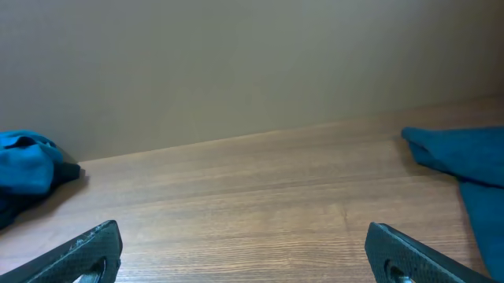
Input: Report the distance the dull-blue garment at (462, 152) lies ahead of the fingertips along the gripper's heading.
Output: That'd be 232 mm.
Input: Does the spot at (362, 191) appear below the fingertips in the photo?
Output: No.
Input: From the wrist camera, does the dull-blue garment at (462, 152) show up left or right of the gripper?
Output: Easy: right.
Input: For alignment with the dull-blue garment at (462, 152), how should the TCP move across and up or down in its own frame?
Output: Shift 284 mm right and 84 mm down.
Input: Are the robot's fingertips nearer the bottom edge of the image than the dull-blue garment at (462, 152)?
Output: Yes.
